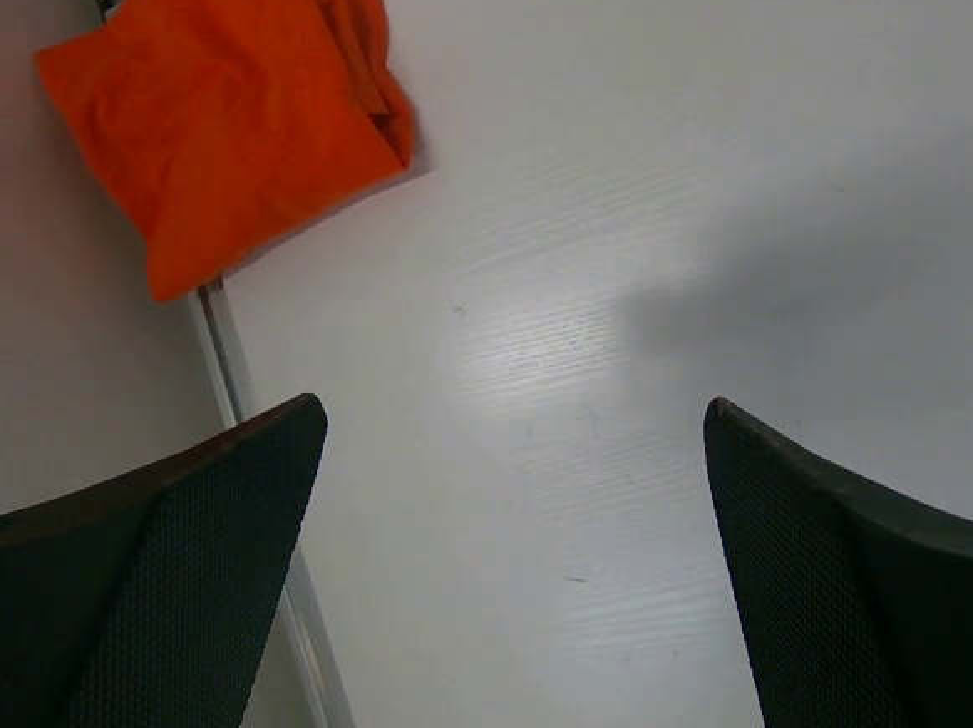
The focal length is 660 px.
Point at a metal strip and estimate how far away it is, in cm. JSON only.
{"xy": [226, 367], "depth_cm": 45.0}
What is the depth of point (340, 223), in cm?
40.3
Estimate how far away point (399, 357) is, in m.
0.398
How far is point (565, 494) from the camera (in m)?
0.376
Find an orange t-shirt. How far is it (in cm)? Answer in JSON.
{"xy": [236, 92], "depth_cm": 36.9}
